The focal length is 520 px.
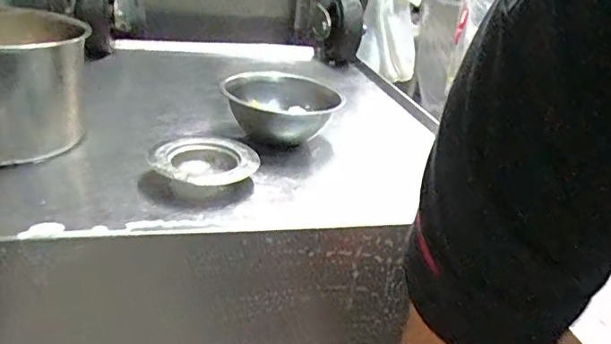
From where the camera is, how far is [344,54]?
1.009 meters

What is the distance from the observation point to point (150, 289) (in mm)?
453

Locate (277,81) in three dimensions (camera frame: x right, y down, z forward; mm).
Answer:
(-38, -121, 685)

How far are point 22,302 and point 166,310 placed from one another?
11.6cm

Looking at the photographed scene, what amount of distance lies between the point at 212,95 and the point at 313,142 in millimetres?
232

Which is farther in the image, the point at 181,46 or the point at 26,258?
the point at 181,46

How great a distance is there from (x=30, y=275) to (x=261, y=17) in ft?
2.963

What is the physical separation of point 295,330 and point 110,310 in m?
0.185

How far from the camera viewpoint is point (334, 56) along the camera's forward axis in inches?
39.74

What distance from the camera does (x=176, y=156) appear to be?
536 millimetres

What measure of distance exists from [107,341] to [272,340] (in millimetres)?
161

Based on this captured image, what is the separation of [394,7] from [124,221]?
98.7 centimetres

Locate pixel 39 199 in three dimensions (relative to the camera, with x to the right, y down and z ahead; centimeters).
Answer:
(-24.3, 2.5, 47.1)

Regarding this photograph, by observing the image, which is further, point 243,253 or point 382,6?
point 382,6

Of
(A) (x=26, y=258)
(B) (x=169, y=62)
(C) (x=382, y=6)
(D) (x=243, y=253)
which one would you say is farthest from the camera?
(C) (x=382, y=6)

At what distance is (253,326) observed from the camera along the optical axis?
0.512m

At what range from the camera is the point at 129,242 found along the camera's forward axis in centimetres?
43.6

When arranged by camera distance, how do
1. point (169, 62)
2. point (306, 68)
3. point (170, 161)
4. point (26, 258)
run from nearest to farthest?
1. point (26, 258)
2. point (170, 161)
3. point (169, 62)
4. point (306, 68)

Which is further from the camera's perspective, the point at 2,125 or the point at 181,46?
the point at 181,46

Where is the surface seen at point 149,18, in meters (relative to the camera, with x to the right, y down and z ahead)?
(-0.333, -0.327, 1.096)

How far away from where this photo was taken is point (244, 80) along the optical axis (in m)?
0.670

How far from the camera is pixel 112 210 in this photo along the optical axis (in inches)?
18.30

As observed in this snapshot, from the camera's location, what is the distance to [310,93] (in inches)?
27.68
